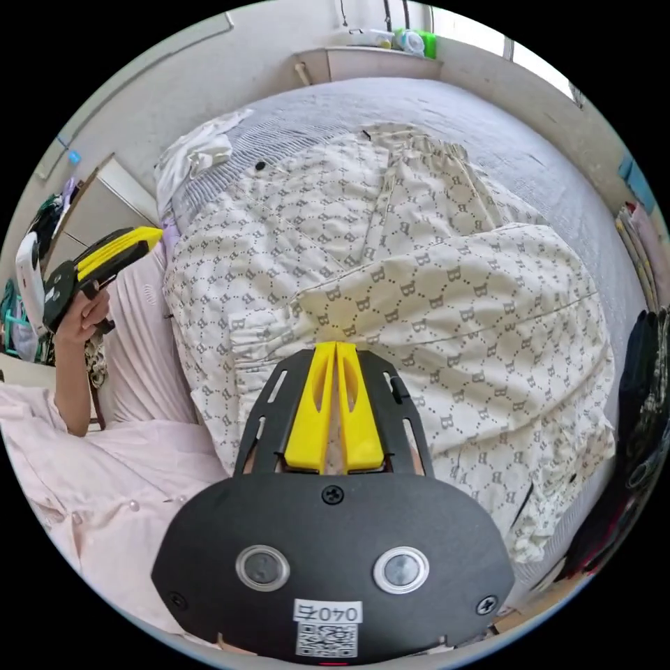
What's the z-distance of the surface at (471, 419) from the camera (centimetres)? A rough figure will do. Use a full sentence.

Relative to the camera, the surface at (471, 419) sits at a depth of 12 cm.

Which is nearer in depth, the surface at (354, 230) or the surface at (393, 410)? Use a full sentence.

Of the surface at (354, 230) and the surface at (393, 410), the one in front from the camera's view is the surface at (393, 410).

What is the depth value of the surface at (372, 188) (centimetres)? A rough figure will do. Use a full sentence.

In camera coordinates, the surface at (372, 188) has a depth of 20 cm.

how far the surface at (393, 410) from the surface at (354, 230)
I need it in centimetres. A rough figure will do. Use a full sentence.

Measured point to point, the surface at (393, 410) and the surface at (354, 230) are 19 cm apart.

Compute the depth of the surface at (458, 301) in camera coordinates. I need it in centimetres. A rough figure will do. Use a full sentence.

The surface at (458, 301) has a depth from the camera of 14 cm.

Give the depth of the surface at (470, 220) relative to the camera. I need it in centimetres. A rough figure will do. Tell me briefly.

The depth of the surface at (470, 220) is 16 cm.

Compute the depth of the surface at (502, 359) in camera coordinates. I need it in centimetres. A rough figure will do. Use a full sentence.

Seen from the camera, the surface at (502, 359) lies at a depth of 12 cm.

